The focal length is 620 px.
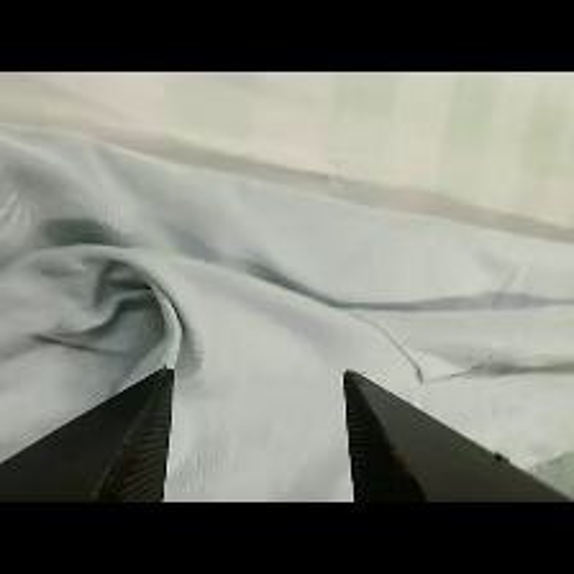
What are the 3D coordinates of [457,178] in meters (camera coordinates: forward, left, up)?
(0.324, -0.100, 0.063)

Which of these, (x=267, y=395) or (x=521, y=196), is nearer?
(x=267, y=395)

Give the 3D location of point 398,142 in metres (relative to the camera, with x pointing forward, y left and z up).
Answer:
(0.289, -0.062, 0.073)

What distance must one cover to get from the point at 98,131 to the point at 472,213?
0.718ft

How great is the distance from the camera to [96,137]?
200 millimetres

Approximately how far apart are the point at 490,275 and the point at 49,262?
26.2cm

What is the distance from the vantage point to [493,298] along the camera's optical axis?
14.65 inches

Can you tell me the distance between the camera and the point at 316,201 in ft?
0.869

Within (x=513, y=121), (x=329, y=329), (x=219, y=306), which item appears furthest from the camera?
(x=513, y=121)

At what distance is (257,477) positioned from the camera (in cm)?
28.0

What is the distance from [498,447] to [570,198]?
17.3cm

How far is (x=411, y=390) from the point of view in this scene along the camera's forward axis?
0.339m

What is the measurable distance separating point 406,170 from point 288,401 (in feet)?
0.407

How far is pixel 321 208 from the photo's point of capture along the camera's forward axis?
268 mm

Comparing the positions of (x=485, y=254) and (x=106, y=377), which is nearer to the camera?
(x=106, y=377)

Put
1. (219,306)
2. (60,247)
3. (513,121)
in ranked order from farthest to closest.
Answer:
(513,121) > (219,306) > (60,247)

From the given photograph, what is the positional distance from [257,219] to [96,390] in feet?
0.298

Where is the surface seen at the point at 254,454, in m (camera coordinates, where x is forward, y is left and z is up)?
(0.275, 0.006, -0.071)

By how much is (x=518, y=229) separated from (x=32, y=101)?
0.292m

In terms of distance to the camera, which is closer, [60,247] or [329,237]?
[60,247]

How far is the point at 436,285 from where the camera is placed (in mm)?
333

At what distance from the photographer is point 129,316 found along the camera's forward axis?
0.220m

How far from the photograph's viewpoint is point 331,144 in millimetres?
263
